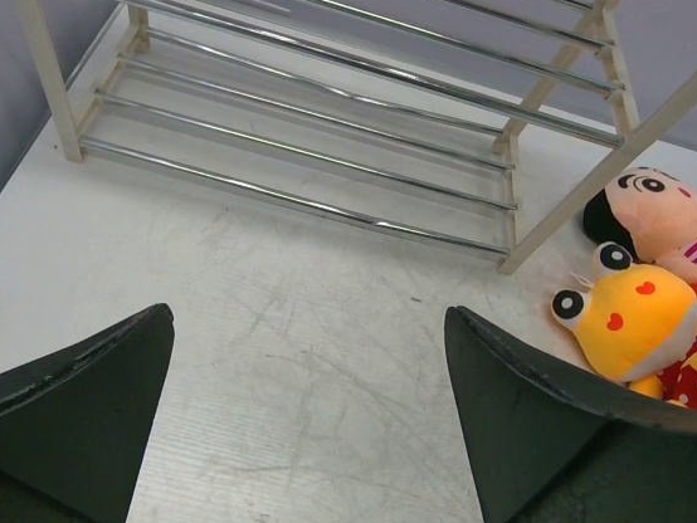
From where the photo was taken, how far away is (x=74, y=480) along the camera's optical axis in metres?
0.090

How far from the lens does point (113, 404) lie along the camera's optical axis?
0.350ft

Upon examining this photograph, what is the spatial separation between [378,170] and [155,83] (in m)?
0.263

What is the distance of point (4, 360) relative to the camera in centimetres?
35.9

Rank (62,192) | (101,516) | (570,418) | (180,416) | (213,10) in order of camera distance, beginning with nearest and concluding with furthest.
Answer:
(570,418) → (101,516) → (180,416) → (62,192) → (213,10)

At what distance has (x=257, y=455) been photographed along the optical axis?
0.373 meters

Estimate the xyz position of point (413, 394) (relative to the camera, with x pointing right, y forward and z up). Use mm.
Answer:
(56, 430, -114)

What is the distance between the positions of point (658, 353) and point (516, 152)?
0.258 meters

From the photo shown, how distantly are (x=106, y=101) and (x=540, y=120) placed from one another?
1.333 ft

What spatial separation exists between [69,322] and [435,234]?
0.342 m

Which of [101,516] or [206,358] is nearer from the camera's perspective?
[101,516]

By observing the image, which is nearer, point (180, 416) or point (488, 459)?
point (488, 459)

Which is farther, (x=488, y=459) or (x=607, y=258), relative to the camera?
(x=607, y=258)

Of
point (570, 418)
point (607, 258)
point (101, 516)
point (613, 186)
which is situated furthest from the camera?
point (613, 186)

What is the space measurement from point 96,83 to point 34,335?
0.256 m

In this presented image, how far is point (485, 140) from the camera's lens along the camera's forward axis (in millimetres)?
612

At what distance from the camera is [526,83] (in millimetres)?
699

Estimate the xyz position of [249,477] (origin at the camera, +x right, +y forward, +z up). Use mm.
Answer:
(-74, 364, -160)

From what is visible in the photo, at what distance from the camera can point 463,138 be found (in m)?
0.605

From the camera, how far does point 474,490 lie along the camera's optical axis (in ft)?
1.317

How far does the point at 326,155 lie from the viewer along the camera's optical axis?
52.8 centimetres

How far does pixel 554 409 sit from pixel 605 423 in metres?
0.014

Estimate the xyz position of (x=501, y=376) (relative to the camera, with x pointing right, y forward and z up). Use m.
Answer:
(0.031, 0.103, -0.024)
